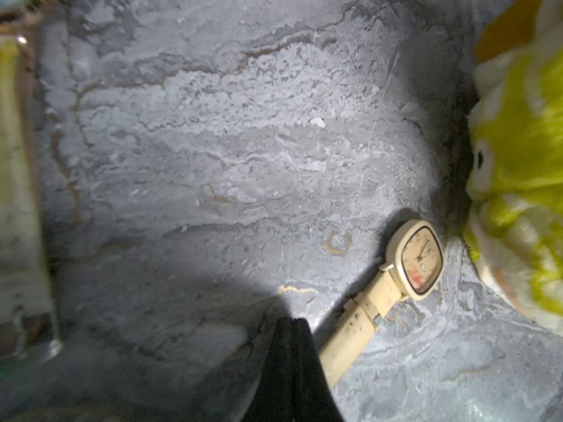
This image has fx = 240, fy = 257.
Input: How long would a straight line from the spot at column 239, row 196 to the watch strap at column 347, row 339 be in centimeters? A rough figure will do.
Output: About 8 cm apart.
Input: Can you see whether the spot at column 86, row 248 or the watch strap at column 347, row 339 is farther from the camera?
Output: The farther one is the watch strap at column 347, row 339.
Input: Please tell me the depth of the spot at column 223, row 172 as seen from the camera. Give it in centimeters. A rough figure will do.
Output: Its depth is about 10 cm.
